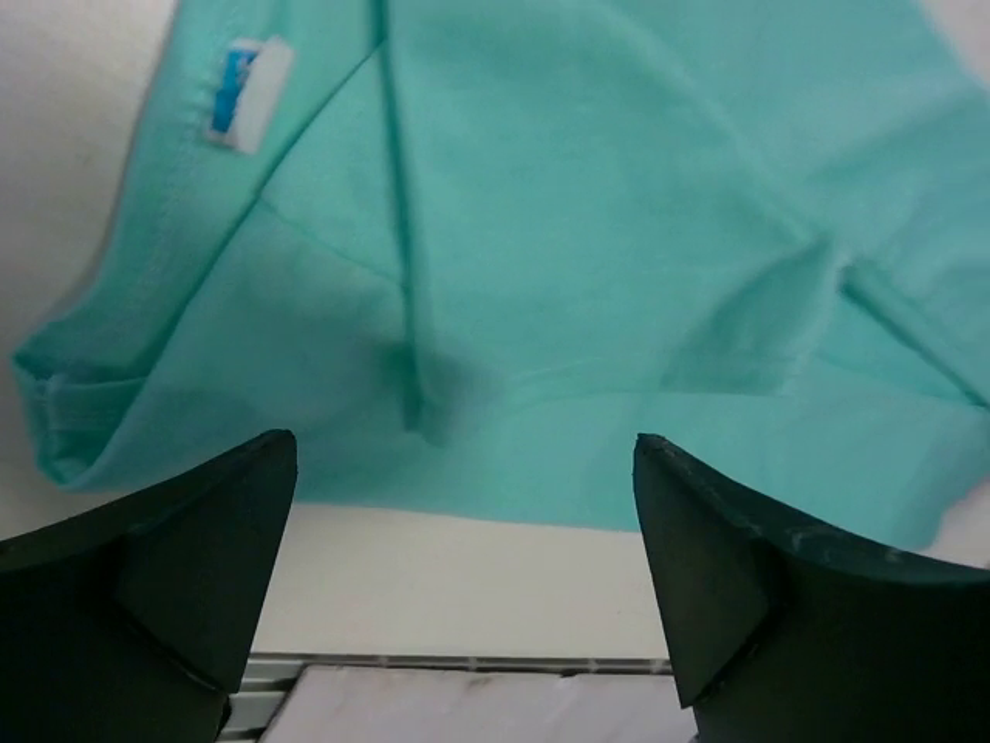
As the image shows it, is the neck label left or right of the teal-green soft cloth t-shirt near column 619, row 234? left
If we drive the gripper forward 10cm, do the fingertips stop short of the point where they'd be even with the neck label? no
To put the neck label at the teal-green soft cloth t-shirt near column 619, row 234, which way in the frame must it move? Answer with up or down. down
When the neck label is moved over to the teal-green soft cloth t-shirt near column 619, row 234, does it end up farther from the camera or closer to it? farther
